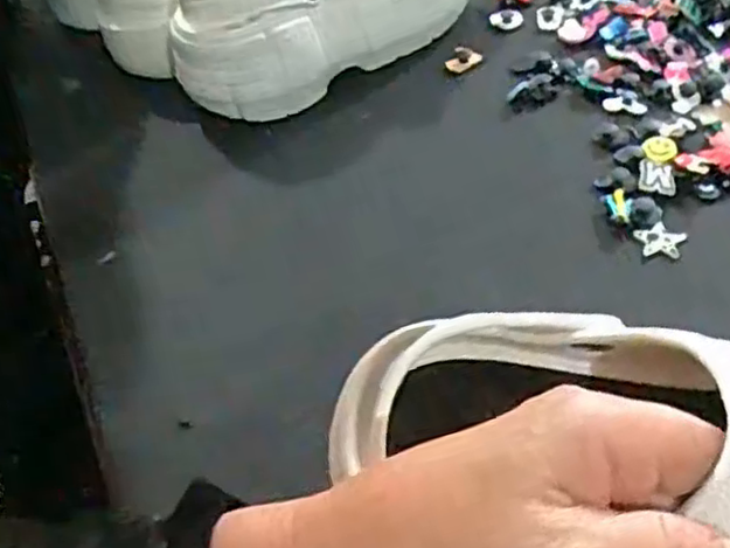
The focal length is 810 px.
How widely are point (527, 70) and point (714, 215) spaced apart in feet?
0.62

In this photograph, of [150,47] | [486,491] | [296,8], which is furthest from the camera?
[150,47]

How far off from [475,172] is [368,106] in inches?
3.60

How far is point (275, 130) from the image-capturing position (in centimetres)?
56.3

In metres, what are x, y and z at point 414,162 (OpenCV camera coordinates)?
(0.034, -0.076, 0.542)

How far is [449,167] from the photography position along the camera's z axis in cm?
54.0

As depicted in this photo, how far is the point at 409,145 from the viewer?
1.790 ft

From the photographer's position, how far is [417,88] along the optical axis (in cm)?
58.5

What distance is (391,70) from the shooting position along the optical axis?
59.6 cm

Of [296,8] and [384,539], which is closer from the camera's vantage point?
[384,539]

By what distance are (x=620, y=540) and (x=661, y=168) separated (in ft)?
1.09

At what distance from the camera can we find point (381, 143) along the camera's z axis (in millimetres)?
544

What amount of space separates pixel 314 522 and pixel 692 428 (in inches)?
4.14

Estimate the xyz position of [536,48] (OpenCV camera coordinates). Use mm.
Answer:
(132, -173, 603)

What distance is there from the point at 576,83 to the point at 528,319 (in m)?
0.34

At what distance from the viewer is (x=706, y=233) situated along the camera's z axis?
0.45m

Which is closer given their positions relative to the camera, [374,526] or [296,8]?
[374,526]

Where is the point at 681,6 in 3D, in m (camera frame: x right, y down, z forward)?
(0.247, -0.208, 0.602)

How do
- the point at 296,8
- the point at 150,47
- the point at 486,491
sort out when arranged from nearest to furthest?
the point at 486,491
the point at 296,8
the point at 150,47

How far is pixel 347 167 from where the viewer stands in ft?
1.76

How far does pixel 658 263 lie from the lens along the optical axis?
43.9cm

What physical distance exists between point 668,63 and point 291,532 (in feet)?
1.52
